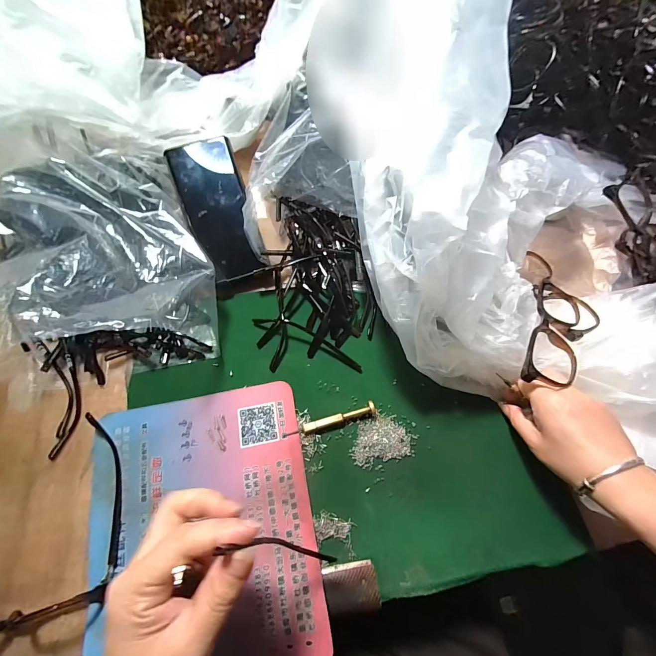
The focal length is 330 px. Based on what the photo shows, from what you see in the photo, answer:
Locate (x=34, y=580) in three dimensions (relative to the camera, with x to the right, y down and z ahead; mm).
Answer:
(-256, 220, 287)

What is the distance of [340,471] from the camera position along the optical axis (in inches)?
12.62

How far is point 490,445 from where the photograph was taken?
32.9 centimetres

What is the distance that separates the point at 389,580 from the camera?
0.29m

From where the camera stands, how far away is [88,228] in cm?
30.3

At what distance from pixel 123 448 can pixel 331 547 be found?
22.1cm

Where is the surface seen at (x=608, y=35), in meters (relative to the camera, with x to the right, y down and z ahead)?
(0.354, -0.369, 0.415)

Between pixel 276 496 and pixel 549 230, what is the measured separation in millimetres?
458

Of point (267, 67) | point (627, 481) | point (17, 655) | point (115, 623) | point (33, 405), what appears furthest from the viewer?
point (267, 67)

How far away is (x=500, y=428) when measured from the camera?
0.34 metres

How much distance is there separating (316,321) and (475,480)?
22.8 cm

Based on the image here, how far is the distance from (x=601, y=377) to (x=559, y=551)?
160 millimetres

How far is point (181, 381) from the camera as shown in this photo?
35.4cm

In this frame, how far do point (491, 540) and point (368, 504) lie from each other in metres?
0.11

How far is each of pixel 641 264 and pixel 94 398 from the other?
2.040 feet

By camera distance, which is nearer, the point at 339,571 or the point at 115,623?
the point at 115,623

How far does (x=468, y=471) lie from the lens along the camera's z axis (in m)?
0.32

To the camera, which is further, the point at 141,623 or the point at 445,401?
the point at 445,401

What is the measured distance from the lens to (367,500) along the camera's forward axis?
0.31 meters

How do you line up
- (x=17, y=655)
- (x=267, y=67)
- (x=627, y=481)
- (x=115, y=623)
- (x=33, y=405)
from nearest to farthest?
1. (x=115, y=623)
2. (x=627, y=481)
3. (x=17, y=655)
4. (x=33, y=405)
5. (x=267, y=67)

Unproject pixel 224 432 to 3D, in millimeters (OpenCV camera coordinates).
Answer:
(-104, 105, 332)

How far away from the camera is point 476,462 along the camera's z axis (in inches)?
12.78

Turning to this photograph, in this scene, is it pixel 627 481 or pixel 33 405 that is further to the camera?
pixel 33 405
